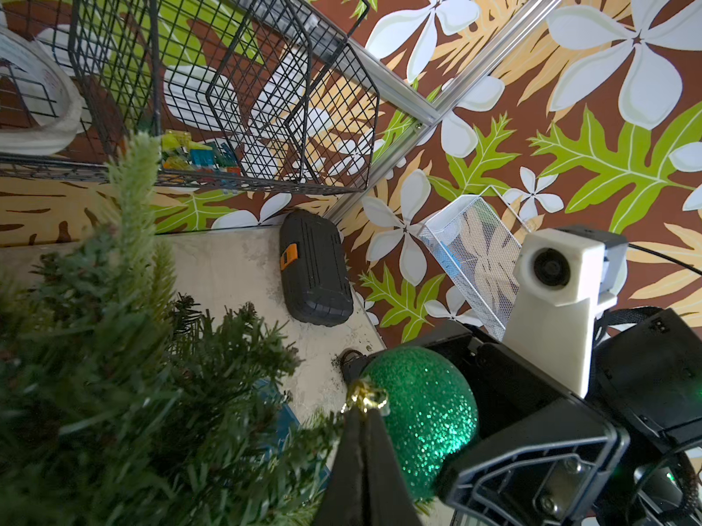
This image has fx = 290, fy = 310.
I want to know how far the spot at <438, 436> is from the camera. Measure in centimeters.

10.8 cm

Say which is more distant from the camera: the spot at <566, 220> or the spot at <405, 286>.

The spot at <405, 286>

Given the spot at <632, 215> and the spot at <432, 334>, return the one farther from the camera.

The spot at <632, 215>

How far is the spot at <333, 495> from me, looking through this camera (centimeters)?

6.2 cm

